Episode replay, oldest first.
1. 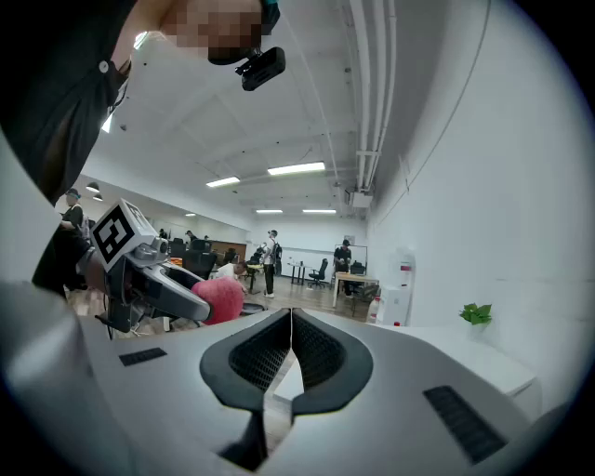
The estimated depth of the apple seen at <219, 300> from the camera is 0.16m.
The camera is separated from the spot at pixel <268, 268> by 3.55m.
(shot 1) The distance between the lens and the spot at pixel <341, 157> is 3.12m.
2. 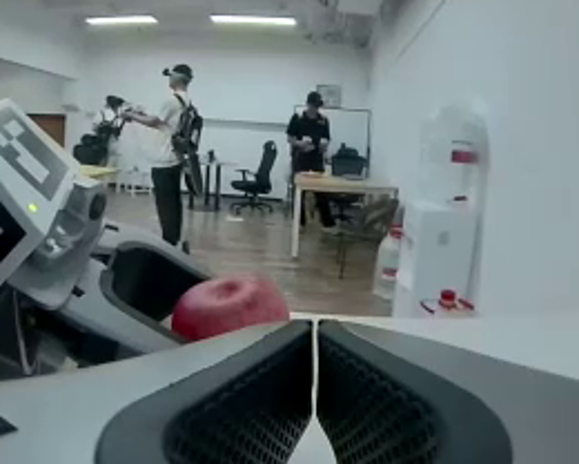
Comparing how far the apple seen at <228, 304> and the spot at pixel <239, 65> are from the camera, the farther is the spot at pixel <239, 65>.
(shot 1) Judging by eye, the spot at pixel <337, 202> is 5.00m from the camera.
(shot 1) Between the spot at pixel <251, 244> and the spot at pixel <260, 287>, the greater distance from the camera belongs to the spot at pixel <251, 244>.
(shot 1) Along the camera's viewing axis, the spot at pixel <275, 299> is 3.18m out.
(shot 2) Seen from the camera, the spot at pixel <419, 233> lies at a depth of 1.48m.
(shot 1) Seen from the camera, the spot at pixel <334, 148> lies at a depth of 2.87m.
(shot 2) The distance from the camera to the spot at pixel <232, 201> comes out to 5.18m.
